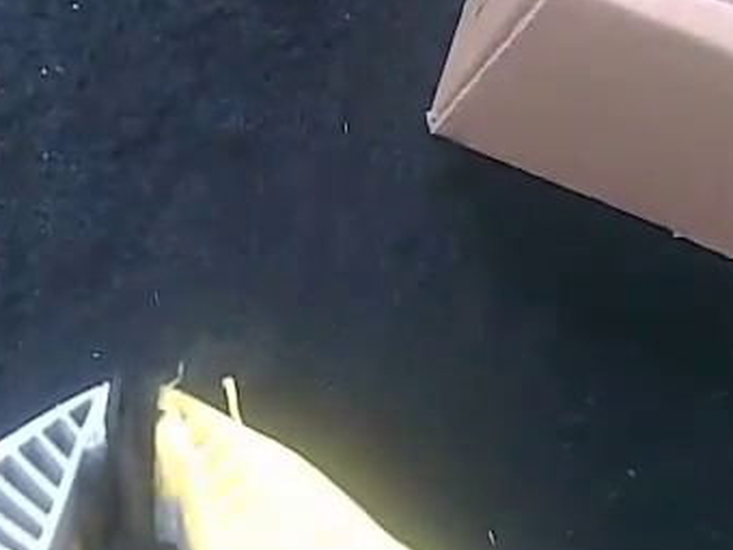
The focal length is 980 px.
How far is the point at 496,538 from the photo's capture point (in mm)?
165

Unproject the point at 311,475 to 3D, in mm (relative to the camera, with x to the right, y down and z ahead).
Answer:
(-6, 24, 116)

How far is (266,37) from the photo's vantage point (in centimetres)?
17.9

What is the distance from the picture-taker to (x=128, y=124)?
0.549 feet

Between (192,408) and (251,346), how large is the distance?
3.4 centimetres

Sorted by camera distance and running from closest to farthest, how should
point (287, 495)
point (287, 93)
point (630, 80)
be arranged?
point (287, 495) < point (630, 80) < point (287, 93)

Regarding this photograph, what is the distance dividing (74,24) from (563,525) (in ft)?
0.39

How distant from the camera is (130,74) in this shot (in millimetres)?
170

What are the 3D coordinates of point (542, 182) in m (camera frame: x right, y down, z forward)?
(0.032, -0.017, 0.186)

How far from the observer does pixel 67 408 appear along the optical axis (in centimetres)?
12.5

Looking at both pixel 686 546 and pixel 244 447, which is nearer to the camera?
pixel 244 447

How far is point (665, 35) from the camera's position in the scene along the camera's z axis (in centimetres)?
14.0

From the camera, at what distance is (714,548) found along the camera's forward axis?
0.17m

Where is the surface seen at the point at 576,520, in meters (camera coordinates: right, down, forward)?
(0.034, 0.040, 0.169)

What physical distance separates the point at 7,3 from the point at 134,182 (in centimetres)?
4.1

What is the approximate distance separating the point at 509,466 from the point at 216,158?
0.237 ft

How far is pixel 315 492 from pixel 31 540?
0.03 meters

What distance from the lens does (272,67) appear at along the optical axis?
7.01 inches

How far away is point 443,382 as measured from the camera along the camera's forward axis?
0.557 ft

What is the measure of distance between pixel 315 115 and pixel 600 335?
6.3 centimetres

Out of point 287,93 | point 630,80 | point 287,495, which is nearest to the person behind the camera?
point 287,495

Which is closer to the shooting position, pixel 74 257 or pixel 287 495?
pixel 287 495

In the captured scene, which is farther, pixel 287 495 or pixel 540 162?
pixel 540 162
